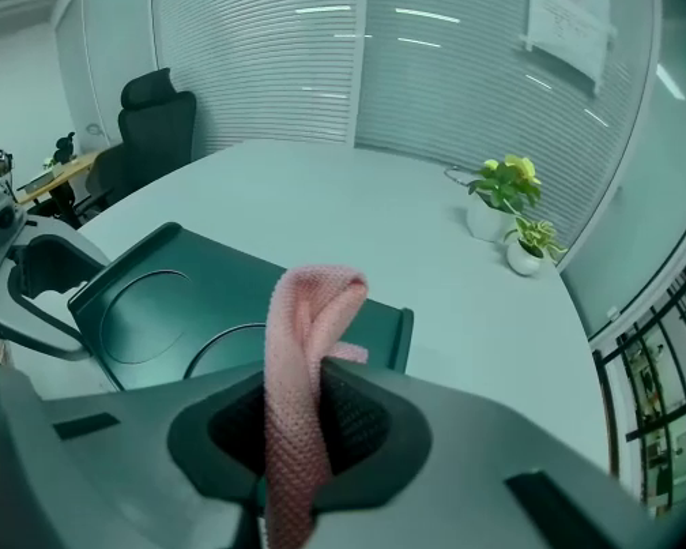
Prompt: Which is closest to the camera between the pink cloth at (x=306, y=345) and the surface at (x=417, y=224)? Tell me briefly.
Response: the pink cloth at (x=306, y=345)

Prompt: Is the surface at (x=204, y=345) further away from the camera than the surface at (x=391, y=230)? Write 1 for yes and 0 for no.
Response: 0

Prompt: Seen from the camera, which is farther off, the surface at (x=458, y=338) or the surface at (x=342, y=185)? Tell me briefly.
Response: My answer is the surface at (x=342, y=185).

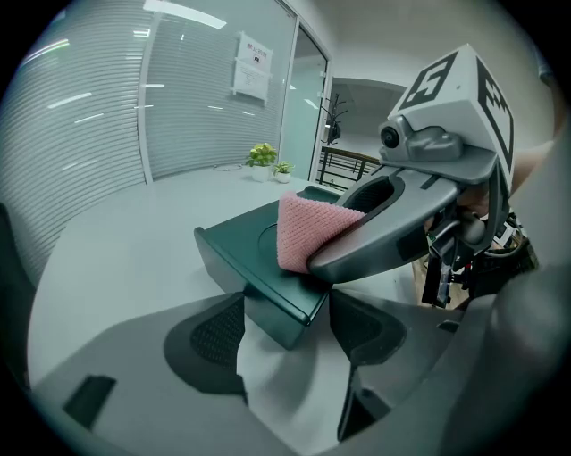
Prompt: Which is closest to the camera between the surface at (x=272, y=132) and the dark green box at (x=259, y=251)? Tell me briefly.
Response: the dark green box at (x=259, y=251)

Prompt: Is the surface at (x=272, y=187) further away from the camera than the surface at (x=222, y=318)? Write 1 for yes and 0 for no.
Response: 1

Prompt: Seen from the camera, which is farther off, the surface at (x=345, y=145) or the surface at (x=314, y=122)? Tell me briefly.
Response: My answer is the surface at (x=345, y=145).

